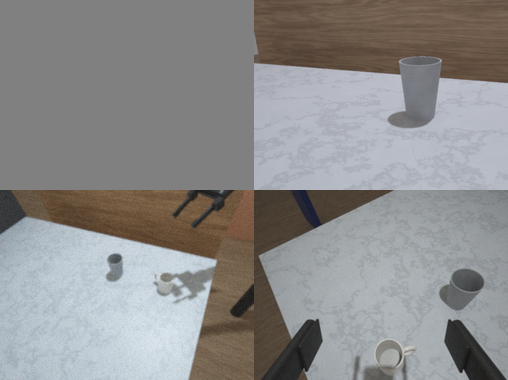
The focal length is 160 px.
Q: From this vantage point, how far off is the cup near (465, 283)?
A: around 456 millimeters
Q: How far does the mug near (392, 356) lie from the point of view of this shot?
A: around 415 millimeters
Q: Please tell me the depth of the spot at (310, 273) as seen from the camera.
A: around 641 millimeters
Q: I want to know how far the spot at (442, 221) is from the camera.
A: around 747 millimeters
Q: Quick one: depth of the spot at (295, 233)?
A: around 2103 millimeters
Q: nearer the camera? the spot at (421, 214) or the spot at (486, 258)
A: the spot at (486, 258)
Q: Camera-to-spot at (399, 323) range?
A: around 471 millimeters
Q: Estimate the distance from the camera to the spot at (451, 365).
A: around 389 millimeters
